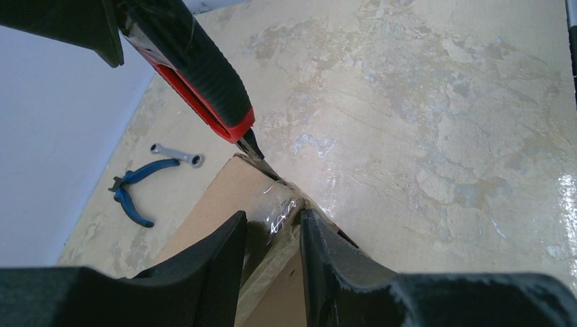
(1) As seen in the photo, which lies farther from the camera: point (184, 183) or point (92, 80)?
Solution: point (92, 80)
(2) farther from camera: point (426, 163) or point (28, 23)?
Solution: point (426, 163)
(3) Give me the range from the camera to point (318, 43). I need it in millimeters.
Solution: 467 millimetres
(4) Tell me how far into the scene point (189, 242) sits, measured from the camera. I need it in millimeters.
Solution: 163 millimetres
